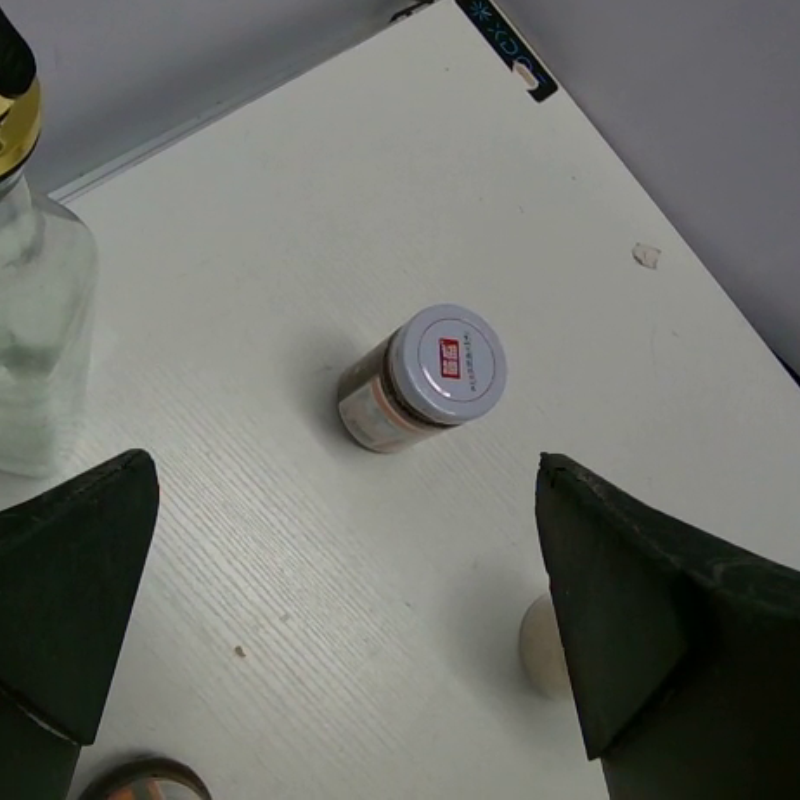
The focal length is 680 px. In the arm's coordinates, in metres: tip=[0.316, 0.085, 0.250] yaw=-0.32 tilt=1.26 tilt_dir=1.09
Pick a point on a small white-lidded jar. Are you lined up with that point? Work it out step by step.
Small white-lidded jar: pixel (437, 374)
Going straight down, the gripper lands at: (161, 559)
Offset right in the picture ≈ 0.108 m
Offset up in the picture ≈ 0.085 m
Picture right, in the arm's axes = (cos(yaw), sin(yaw)) = (cos(-0.32), sin(-0.32)) = (0.949, -0.315)
Picture up, in the arm's axes = (-sin(yaw), cos(yaw)) = (0.315, 0.949)
Move = offset right × picture right + offset up × picture up = 0.108 × (0.949, -0.315) + 0.085 × (0.315, 0.949) = (0.129, 0.047) m
Goal = tip + move = (0.316, 0.085) + (0.129, 0.047) = (0.445, 0.132) m
Distance to move = √(0.129² + 0.047²) = 0.137 m
Lined up (within 0.02 m)? 0.137 ≥ 0.02, so no
